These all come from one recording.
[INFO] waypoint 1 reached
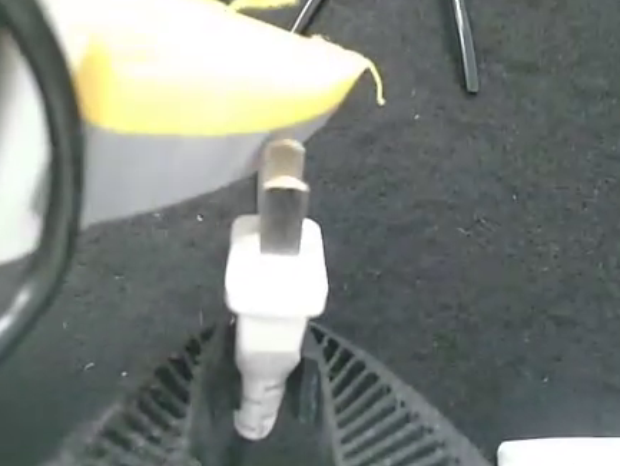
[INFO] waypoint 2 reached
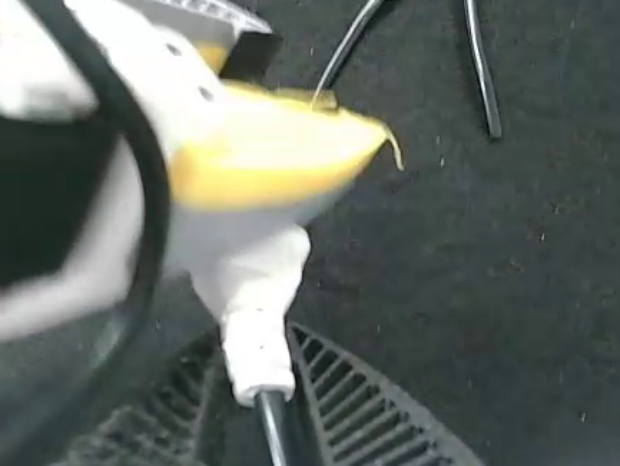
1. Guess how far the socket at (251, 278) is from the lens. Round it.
The camera depth at the socket at (251, 278) is 12 centimeters.
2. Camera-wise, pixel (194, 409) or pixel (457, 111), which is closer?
Of pixel (194, 409) and pixel (457, 111), nearest the camera position is pixel (194, 409).
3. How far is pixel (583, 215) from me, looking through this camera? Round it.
Pixel (583, 215) is at a depth of 23 centimeters.
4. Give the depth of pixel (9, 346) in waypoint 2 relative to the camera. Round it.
Pixel (9, 346) in waypoint 2 has a depth from the camera of 21 centimeters.
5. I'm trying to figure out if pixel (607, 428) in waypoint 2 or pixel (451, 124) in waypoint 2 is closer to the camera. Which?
Comparing pixel (607, 428) in waypoint 2 and pixel (451, 124) in waypoint 2, the smaller distance from the camera belongs to pixel (607, 428) in waypoint 2.
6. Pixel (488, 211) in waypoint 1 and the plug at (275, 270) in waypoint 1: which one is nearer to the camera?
Out of pixel (488, 211) in waypoint 1 and the plug at (275, 270) in waypoint 1, closest to the camera is the plug at (275, 270) in waypoint 1.
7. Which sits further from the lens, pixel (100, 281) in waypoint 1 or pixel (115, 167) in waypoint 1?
Out of pixel (115, 167) in waypoint 1 and pixel (100, 281) in waypoint 1, the one further from the camera is pixel (100, 281) in waypoint 1.
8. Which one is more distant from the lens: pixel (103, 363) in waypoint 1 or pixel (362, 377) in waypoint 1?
Out of pixel (103, 363) in waypoint 1 and pixel (362, 377) in waypoint 1, the one further from the camera is pixel (103, 363) in waypoint 1.
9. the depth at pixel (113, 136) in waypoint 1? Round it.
The range from the camera to pixel (113, 136) in waypoint 1 is 8 centimeters.
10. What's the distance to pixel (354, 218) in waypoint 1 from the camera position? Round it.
The z-distance from the camera to pixel (354, 218) in waypoint 1 is 22 centimeters.
